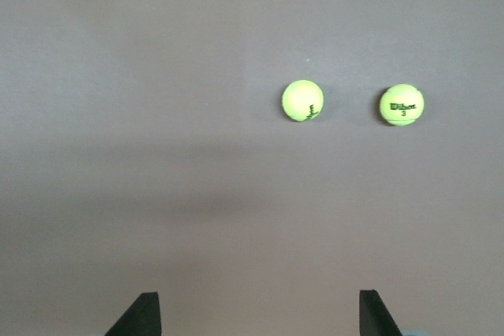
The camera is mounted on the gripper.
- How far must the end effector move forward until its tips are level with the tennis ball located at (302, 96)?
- 396 mm.
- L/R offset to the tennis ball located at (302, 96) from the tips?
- Right 47 mm.
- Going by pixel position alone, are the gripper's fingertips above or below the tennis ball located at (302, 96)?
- Below.
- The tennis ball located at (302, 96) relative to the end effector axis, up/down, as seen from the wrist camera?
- Up 137 mm.
